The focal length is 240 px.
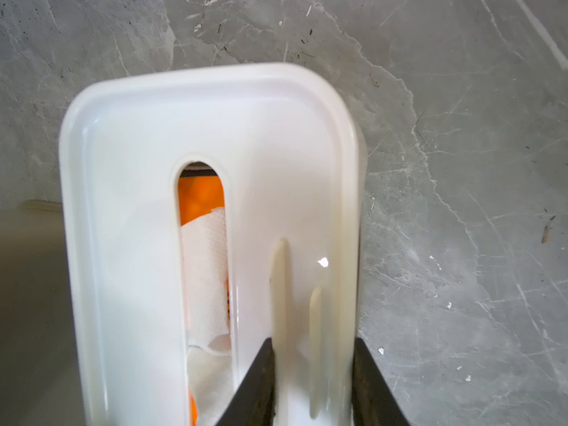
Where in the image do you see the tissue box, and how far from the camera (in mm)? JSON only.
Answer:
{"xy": [138, 185], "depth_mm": 111}

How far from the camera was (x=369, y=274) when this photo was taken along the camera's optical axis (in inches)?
6.84

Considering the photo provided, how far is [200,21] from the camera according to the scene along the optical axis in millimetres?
195

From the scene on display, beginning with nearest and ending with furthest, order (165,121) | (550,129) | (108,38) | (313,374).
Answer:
(313,374)
(165,121)
(550,129)
(108,38)

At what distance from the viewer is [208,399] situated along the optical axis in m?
0.109

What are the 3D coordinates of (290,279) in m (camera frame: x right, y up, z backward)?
(0.003, -0.023, -0.087)

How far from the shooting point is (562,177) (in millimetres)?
141

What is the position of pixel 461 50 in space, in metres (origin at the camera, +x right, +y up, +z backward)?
(0.122, 0.105, -0.153)

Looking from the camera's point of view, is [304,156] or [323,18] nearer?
[304,156]

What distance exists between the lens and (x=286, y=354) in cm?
8.5

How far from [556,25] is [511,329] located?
7.65 inches

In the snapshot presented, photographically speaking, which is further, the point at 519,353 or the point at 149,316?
the point at 519,353

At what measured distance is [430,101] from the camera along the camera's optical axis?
0.159m

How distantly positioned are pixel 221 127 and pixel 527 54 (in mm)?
204

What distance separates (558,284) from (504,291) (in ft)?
0.113

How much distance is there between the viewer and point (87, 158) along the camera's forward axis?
11.8cm

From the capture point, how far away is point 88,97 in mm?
112

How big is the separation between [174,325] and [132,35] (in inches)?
8.57
